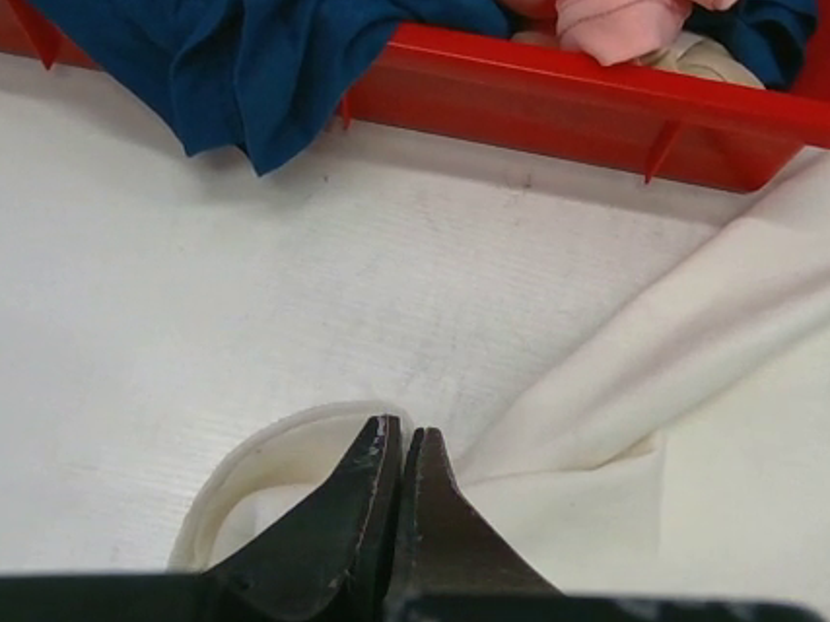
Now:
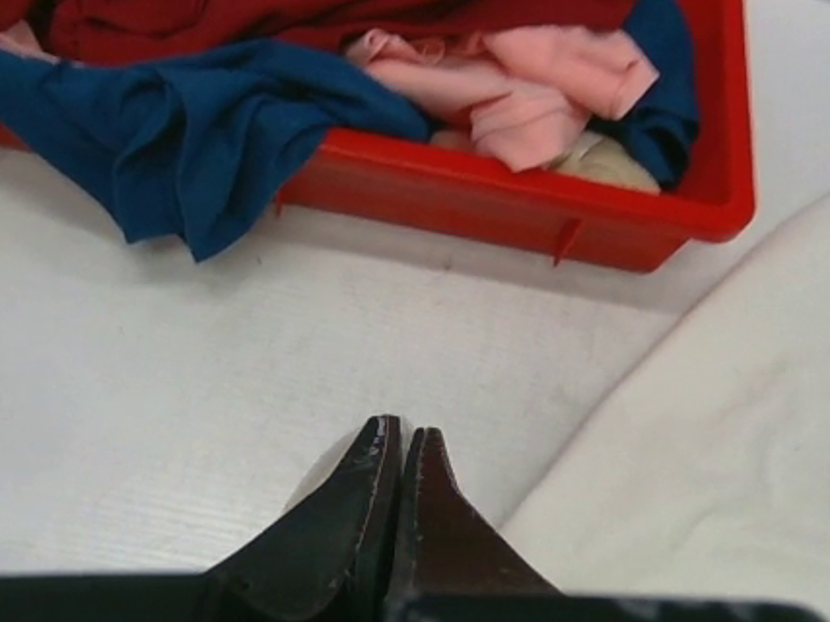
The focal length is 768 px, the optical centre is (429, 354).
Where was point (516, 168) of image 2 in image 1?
[605, 61]
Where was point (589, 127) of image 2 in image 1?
[689, 25]
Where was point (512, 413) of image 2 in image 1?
[596, 341]
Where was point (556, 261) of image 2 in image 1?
[647, 179]
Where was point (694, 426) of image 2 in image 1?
[802, 360]
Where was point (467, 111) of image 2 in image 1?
[551, 0]
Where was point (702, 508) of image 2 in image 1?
[810, 449]
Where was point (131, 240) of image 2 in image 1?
[190, 152]
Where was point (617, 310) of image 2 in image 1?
[715, 232]
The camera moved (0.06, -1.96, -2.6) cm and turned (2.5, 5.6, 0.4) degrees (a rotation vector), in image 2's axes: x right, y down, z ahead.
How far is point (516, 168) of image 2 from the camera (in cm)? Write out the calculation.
In image 1: (605, 61)
Lens distortion: small
Without the rotation = (605, 61) rotated by (-2.5, -5.6, -0.4) degrees = (524, 102)
Parallax in y = 102 - 168 = -66 px
Pixels from centre = 102 - 354 = -252 px
Depth = (focal length * move down - pixels from centre * move ahead) / parallax = (768 * (-1.96) - (-252) * (-2.6)) / (-66) = (-1505.28 - 655.2) / (-66) = -2160.48 / (-66) = 32.7 cm
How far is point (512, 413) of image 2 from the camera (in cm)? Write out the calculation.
In image 1: (596, 341)
Lens distortion: small
Without the rotation = (596, 341) rotated by (-2.5, -5.6, -0.4) degrees = (519, 374)
Parallax in y = 374 - 413 = -39 px
Pixels from centre = 374 - 354 = 20 px
Depth = (focal length * move down - pixels from centre * move ahead) / parallax = (768 * (-1.96) - 20 * (-2.6)) / (-39) = (-1505.28 - (-52)) / (-39) = -1453.28 / (-39) = 37.3 cm
